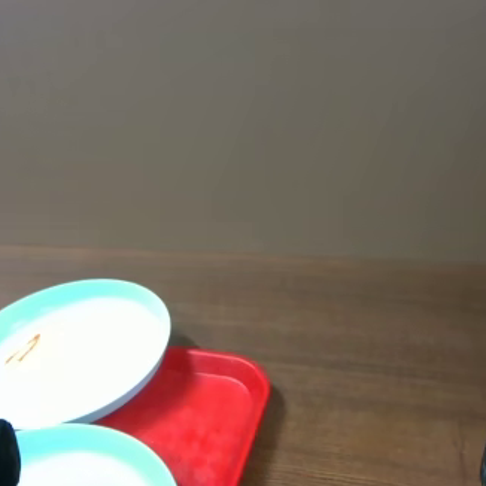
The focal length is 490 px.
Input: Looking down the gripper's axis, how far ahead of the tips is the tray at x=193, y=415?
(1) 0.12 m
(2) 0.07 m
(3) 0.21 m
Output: (3) 0.21 m
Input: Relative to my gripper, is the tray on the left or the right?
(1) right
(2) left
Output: (2) left
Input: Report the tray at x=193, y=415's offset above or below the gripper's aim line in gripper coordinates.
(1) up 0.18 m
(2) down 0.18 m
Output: (2) down 0.18 m
